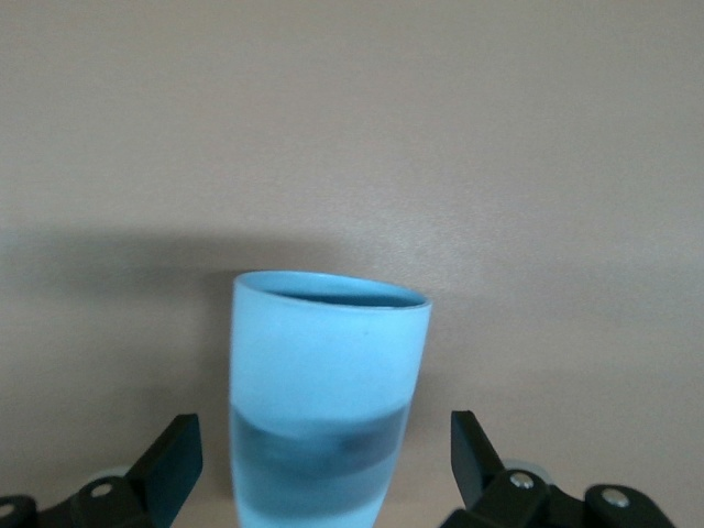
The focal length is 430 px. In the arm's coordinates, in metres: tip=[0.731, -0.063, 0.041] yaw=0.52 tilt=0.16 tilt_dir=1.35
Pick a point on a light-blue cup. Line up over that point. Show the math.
Light-blue cup: at (326, 354)
Spot straight below the gripper: (326, 420)
Error right in the image ≈ 0.000 m
Error up in the image ≈ 0.031 m
Image right, in the arm's axes = (cos(yaw), sin(yaw)) = (cos(0.52), sin(0.52)) = (0.868, 0.497)
Image up, in the arm's axes = (-sin(yaw), cos(yaw)) = (-0.497, 0.868)
Move = error right × image right + error up × image up = 0.000 × (0.868, 0.497) + 0.031 × (-0.497, 0.868) = (-0.015, 0.027) m
New position = tip + move = (0.731, -0.063) + (-0.015, 0.027) = (0.716, -0.036) m
Length of the move = √((-0.015)² + 0.027²) = 0.031 m
Lined up before the move (within 0.02 m)? 0.031 ≥ 0.02, so no
